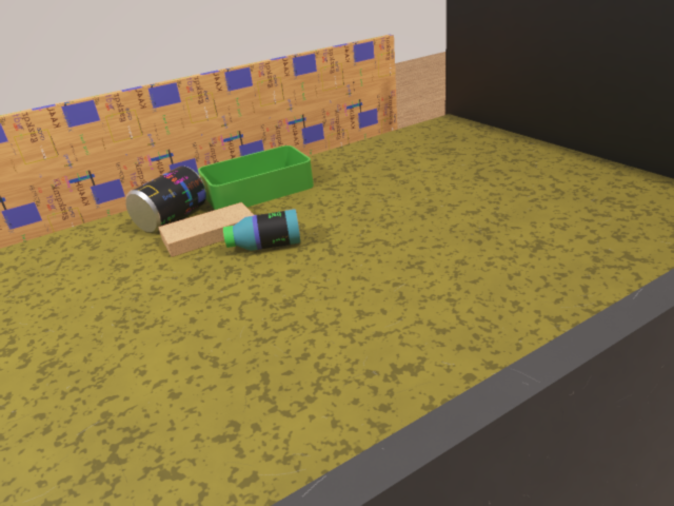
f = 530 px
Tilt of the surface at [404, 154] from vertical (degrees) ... 90 degrees
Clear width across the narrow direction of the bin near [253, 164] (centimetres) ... 10.2 centimetres
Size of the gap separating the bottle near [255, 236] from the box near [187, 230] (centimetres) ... 2.4 centimetres
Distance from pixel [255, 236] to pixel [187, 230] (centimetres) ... 12.2 centimetres
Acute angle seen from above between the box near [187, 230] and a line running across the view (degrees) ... 28 degrees
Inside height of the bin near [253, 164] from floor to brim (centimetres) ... 4.7 centimetres
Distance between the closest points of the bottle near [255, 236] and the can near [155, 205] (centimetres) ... 11.9 centimetres
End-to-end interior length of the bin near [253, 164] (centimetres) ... 17.4 centimetres
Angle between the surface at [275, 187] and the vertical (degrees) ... 0 degrees
